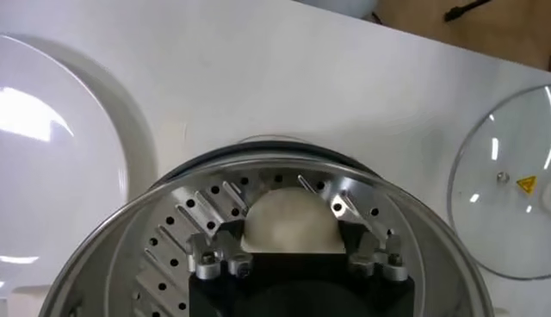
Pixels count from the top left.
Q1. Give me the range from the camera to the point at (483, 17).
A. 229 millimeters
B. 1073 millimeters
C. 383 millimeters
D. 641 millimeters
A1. B. 1073 millimeters

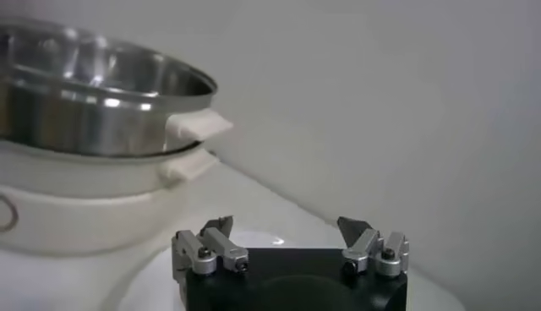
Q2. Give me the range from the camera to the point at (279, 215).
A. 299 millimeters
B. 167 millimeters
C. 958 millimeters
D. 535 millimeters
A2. D. 535 millimeters

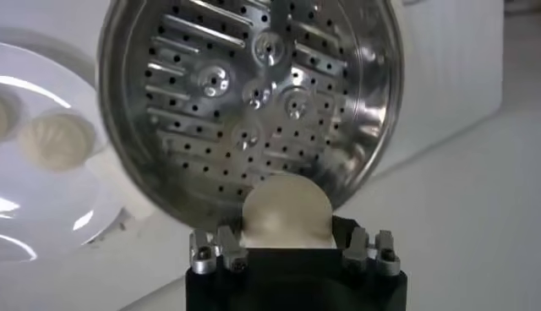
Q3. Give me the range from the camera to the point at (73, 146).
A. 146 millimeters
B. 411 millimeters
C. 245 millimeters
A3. B. 411 millimeters

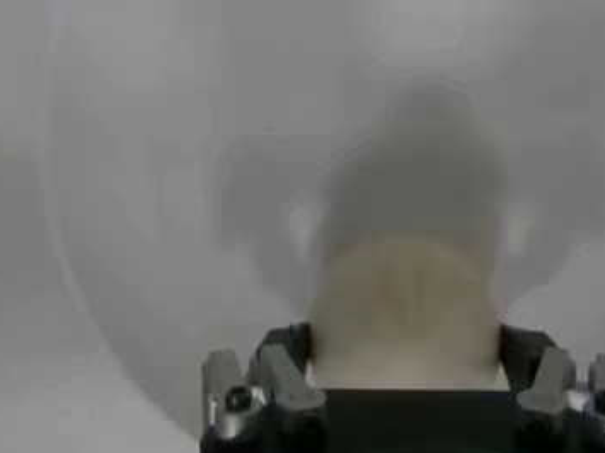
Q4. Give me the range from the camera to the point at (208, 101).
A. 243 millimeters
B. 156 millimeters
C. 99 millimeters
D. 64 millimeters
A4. A. 243 millimeters

